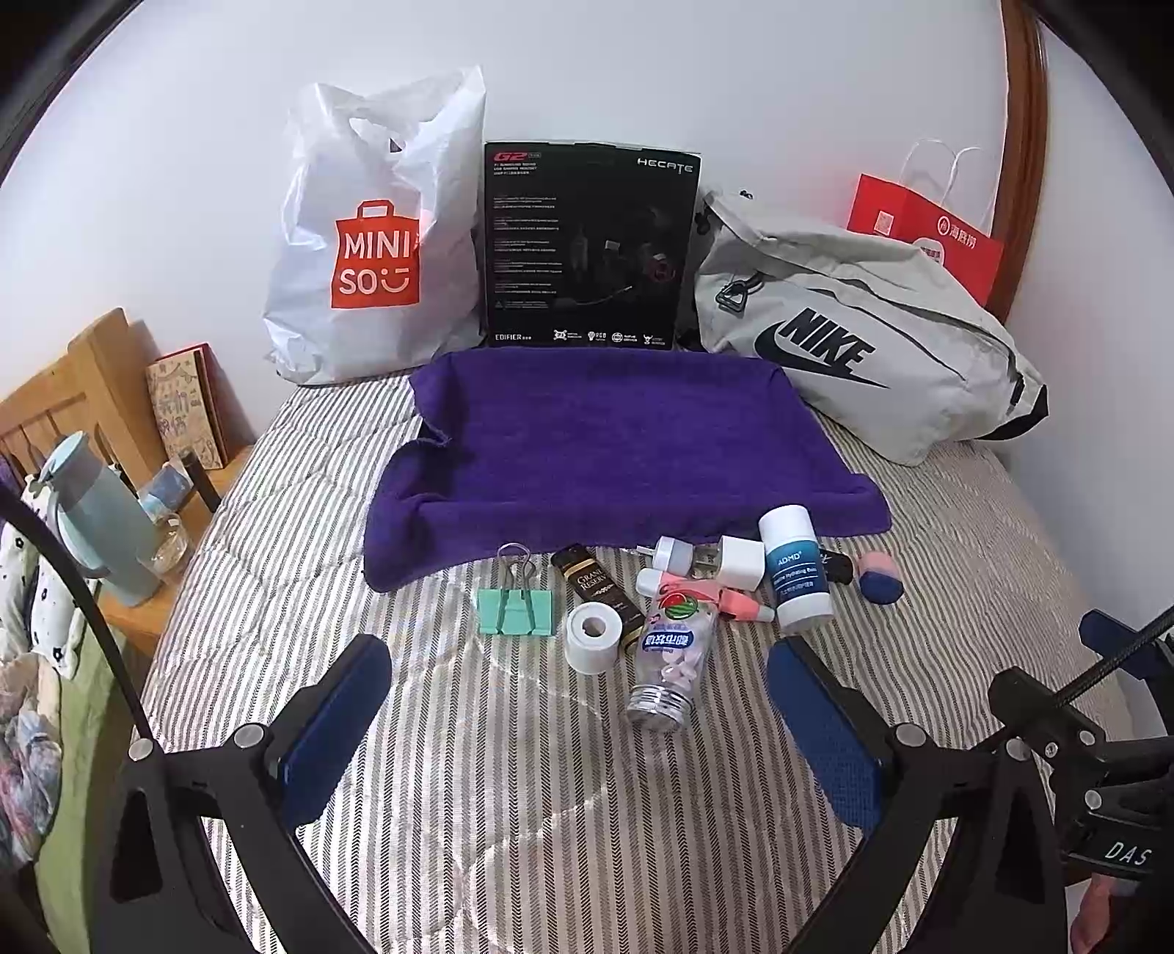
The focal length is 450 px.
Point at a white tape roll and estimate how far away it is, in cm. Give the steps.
Position in the image: (591, 636)
Edge pixels: (564, 638), (620, 638)
Size in pixels = 620 - 564 = 56 px
Actual size ≈ 2.8 cm
Depth = focal length · actual size / size in pixels = 450 · 2.8 / 56 = 22.5 cm
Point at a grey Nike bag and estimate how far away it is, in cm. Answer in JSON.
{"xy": [858, 337], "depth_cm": 34.9}
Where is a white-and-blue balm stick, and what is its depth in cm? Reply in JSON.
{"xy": [797, 569], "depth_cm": 24.4}
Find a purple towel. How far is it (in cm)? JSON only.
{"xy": [623, 448], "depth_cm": 36.2}
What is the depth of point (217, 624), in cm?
22.8
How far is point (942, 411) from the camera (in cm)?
31.9
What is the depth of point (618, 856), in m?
0.164
